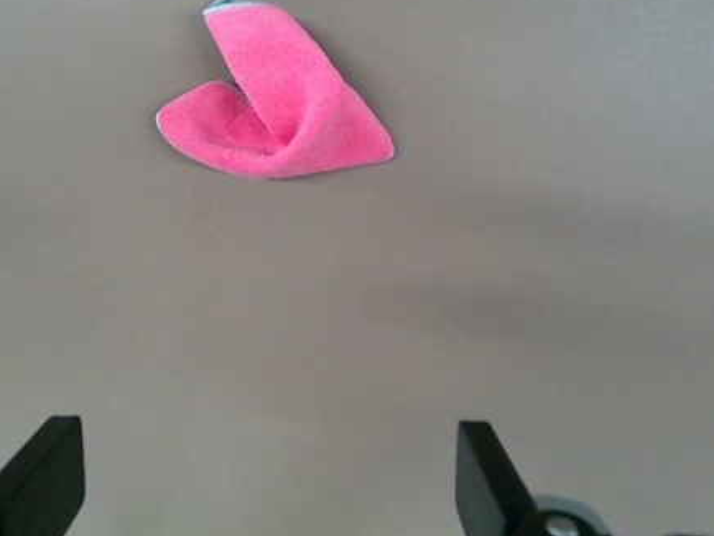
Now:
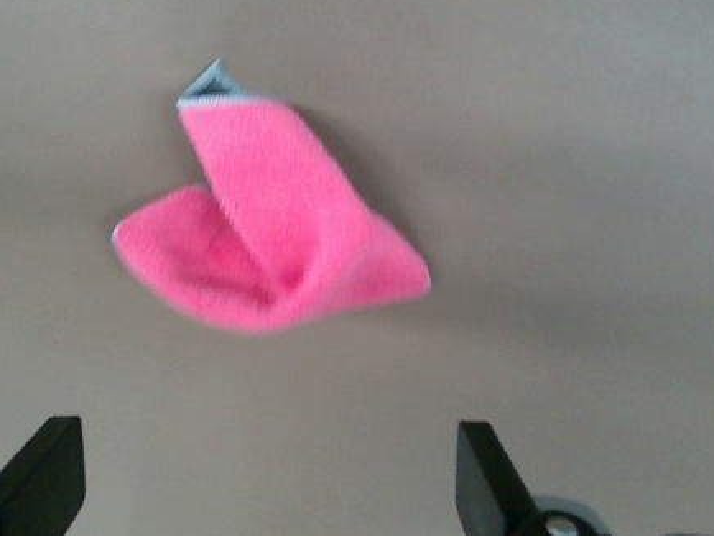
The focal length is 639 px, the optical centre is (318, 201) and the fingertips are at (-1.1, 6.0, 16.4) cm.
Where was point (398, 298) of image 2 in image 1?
[369, 159]
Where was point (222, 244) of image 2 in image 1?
[238, 123]
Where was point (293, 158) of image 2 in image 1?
[287, 42]
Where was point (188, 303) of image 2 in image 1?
[212, 157]
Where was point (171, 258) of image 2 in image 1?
[200, 129]
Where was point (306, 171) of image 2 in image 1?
[296, 50]
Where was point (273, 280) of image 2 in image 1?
[275, 135]
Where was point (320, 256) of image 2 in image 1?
[308, 112]
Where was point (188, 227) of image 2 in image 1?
[212, 108]
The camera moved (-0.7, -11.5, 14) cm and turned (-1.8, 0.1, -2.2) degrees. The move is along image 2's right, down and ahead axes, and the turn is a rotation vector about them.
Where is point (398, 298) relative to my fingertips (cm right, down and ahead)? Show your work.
Same point in image 1: (369, 159)
Lens distortion: small
Corrected for the turn = (369, 159) rotated by (1.8, -0.1, 2.2) degrees = (370, 141)
Parallax in y = 141 - 298 = -157 px
Pixels from centre = 141 - 201 = -60 px
Depth = (focal length * move down - pixels from centre * move ahead) / parallax = (639 * (-11.5) - (-60) * 14) / (-157) = (-7348.5 - (-840)) / (-157) = -6508.5 / (-157) = 41.5 cm
Right of the camera = (x - centre x) * depth / focal length = (398 - 318) * 41.5 / 639 = 5.2 cm
Down from the camera = (y - centre y) * depth / focal length = (298 - 201) * 41.5 / 639 = 6.3 cm
Offset = (right, down, depth) - fingertips = (5.2, 6.3, 41.5) - (-1.1, 6.0, 16.4) = (6.3, 0.3, 25.1) cm
Would the fingertips close on that exact spot? no
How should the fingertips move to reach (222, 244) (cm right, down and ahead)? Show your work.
Same point in image 1: (238, 123)
Lens distortion: small
Corrected for the turn = (238, 123) rotated by (1.8, -0.1, 2.2) degrees = (240, 99)
Parallax in y = 99 - 244 = -145 px
Pixels from centre = 99 - 201 = -102 px
Depth = (focal length * move down - pixels from centre * move ahead) / parallax = (639 * (-11.5) - (-102) * 14) / (-145) = (-7348.5 - (-1428)) / (-145) = -5920.5 / (-145) = 40.8 cm
Right of the camera = (x - centre x) * depth / focal length = (222 - 318) * 40.8 / 639 = -6.1 cm
Down from the camera = (y - centre y) * depth / focal length = (244 - 201) * 40.8 / 639 = 2.7 cm
Offset = (right, down, depth) - fingertips = (-6.1, 2.7, 40.8) - (-1.1, 6.0, 16.4) = (-5.0, -3.3, 24.4) cm
Would the fingertips close on that exact spot? no
